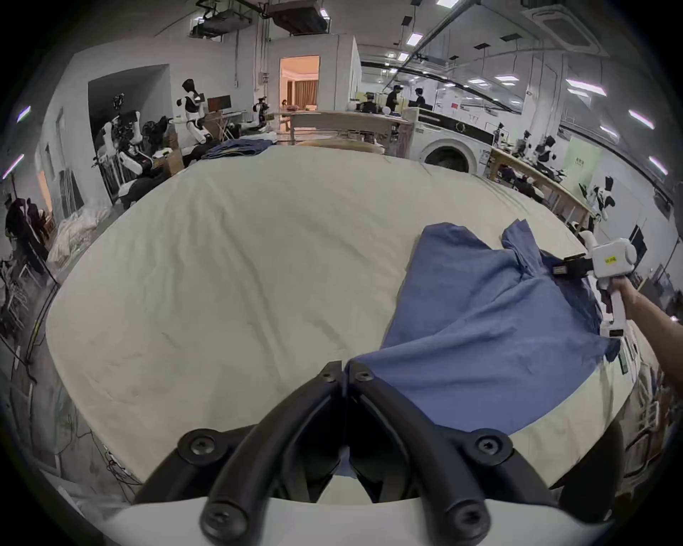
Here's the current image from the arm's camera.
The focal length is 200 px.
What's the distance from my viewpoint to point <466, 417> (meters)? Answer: Point <466, 417> sits about 0.132 m away.
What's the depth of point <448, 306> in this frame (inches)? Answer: Point <448, 306> sits about 9.1 in away.
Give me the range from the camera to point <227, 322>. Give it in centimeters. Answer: About 19.9 cm.
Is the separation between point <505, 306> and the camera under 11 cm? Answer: No.
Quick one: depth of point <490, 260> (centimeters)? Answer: Its depth is about 28.3 cm.
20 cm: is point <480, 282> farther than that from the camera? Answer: Yes.
